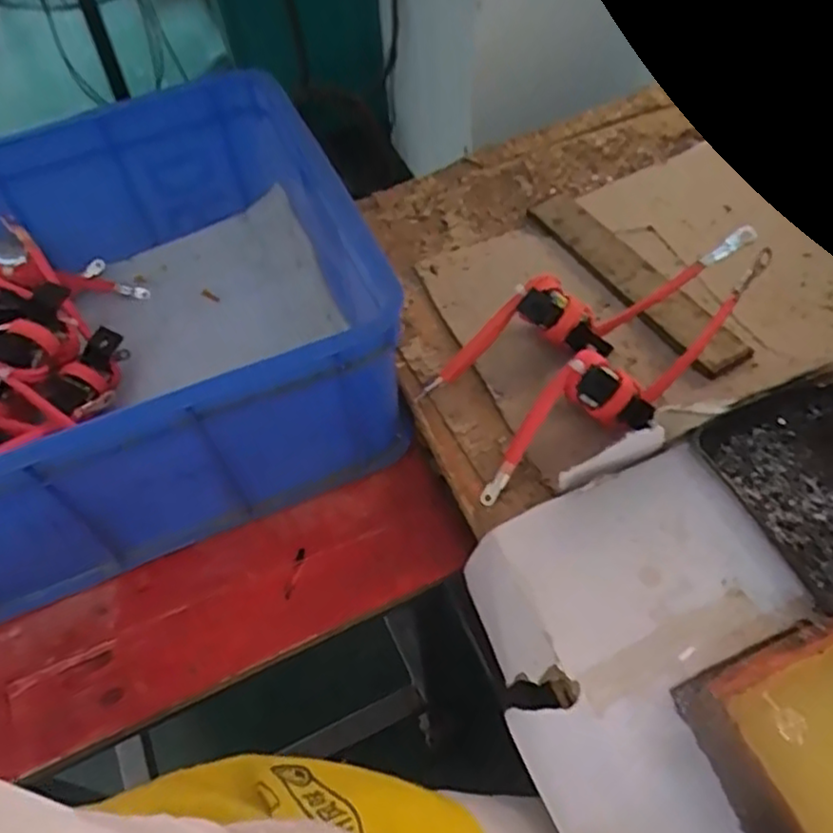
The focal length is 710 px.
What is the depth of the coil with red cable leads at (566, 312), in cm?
67.5
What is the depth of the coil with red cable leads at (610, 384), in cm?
62.5
